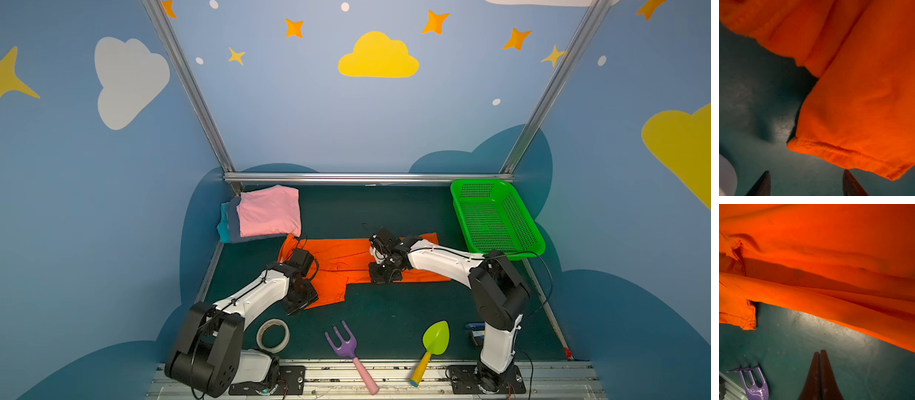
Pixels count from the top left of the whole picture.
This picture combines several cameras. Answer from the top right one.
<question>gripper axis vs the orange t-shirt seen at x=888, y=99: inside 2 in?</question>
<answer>No</answer>
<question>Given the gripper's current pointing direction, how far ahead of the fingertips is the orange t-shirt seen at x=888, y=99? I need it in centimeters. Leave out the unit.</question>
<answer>2.6</answer>
